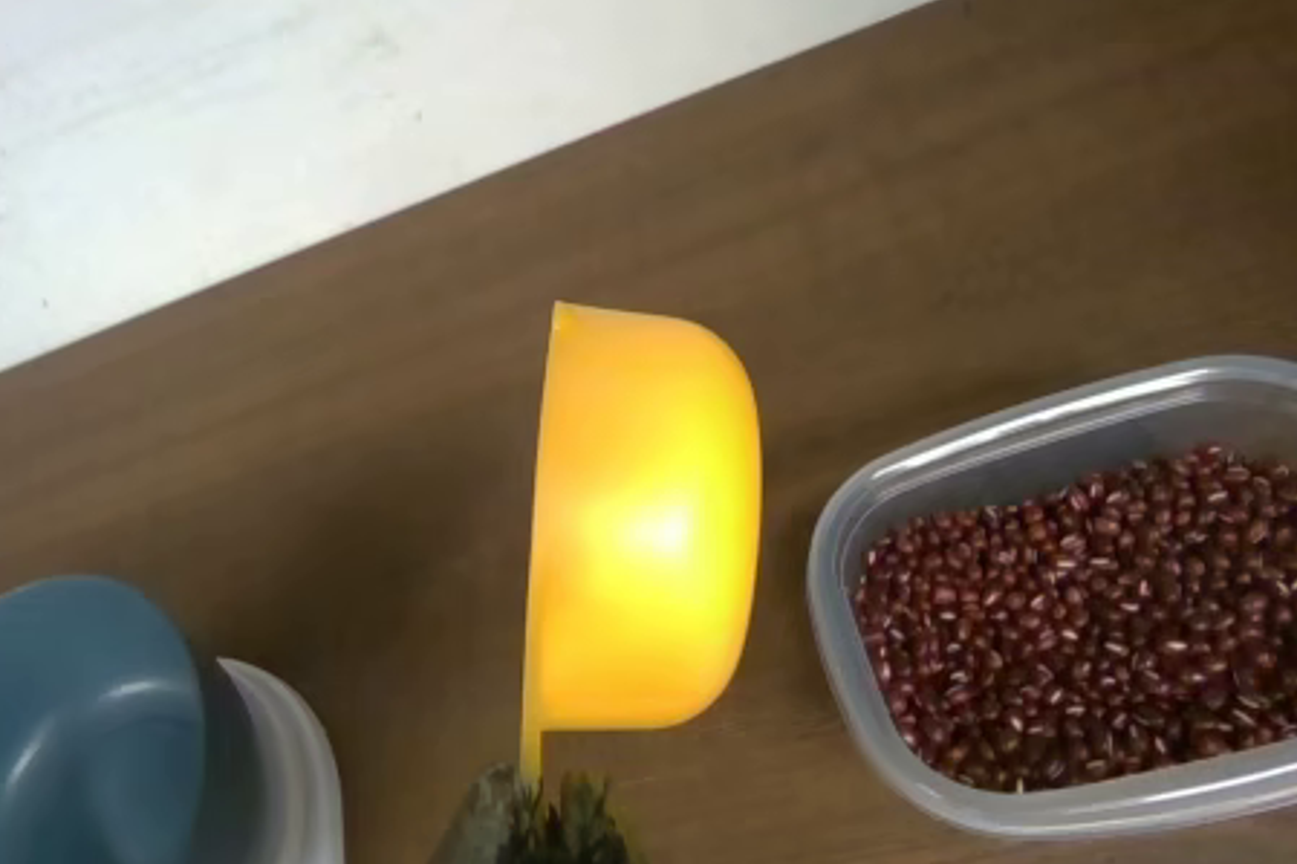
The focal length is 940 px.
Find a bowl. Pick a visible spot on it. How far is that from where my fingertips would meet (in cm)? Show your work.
Where the fingertips would meet: at (550, 814), depth ≈ 9.5 cm
Bowl: at (1269, 408), depth ≈ 26.9 cm
Ahead = object depth - fingertip depth = 26.9 - 9.5 = 17.4 cm
Right of the fingertips ≈ 20.8 cm
Down from the fingertips ≈ -5.3 cm
Distance = √(ahead² + right² + down²) = √(17.4² + 20.8² + (-5.3)²) = 27.6 cm
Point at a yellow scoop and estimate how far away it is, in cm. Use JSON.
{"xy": [648, 460], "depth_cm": 9.5}
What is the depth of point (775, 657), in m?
0.35
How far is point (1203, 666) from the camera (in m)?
0.26
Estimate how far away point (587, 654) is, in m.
0.10
